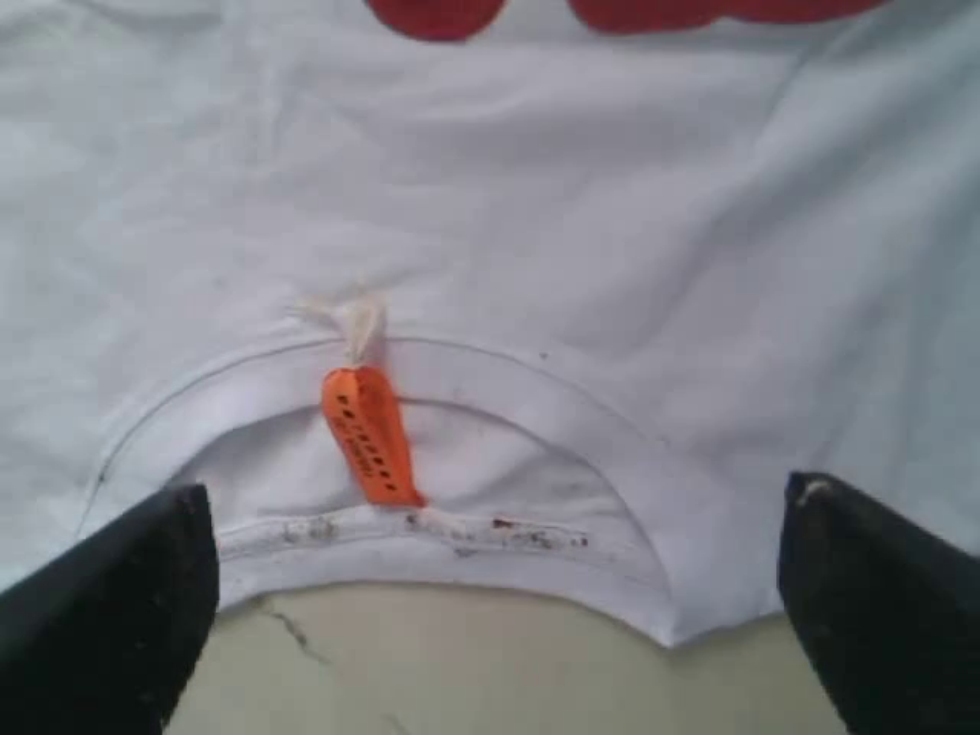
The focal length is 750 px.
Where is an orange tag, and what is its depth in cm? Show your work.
Pixel: (359, 401)
Opposite edges: (342, 448), (402, 431)
Apparent span = sqrt((402 - 342)**2 + (448 - 431)**2) = 62 px
True span ~ 1.7 cm
Distance from the camera = focal length * true span / apparent span = 750 * 1.7 / 62 = 20.6 cm
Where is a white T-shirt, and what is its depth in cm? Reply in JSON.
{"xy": [671, 264], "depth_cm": 19.8}
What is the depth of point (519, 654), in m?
0.238
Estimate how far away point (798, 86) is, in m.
0.182
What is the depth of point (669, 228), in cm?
19.5
